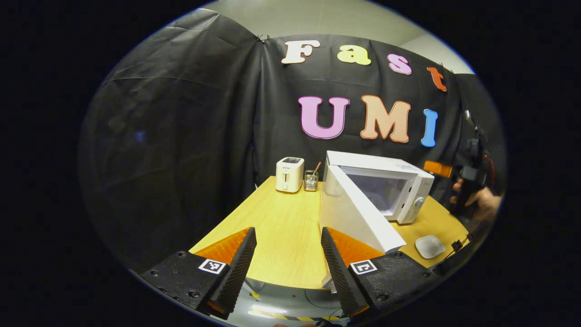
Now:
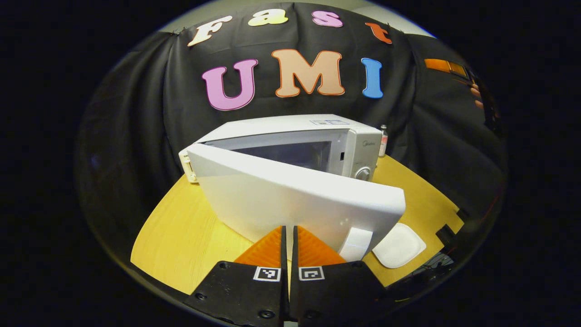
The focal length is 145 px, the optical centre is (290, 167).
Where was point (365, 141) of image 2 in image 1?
[424, 182]
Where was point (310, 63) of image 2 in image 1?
[388, 112]
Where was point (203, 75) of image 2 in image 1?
[299, 100]
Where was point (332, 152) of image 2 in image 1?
[406, 186]
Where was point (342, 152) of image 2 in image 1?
[410, 187]
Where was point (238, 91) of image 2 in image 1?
[329, 123]
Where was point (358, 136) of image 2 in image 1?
[422, 179]
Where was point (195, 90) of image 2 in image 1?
[288, 110]
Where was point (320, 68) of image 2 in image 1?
[394, 117]
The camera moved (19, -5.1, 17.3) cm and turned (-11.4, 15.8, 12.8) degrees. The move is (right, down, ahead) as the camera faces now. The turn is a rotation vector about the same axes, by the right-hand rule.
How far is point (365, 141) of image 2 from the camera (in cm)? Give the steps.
In image 1: (424, 182)
Lens distortion: too large to triangulate
Depth by eye ≈ 26.1 cm
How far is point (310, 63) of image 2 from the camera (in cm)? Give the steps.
In image 1: (388, 112)
Lens distortion: too large to triangulate
Depth by eye ≈ 52.1 cm
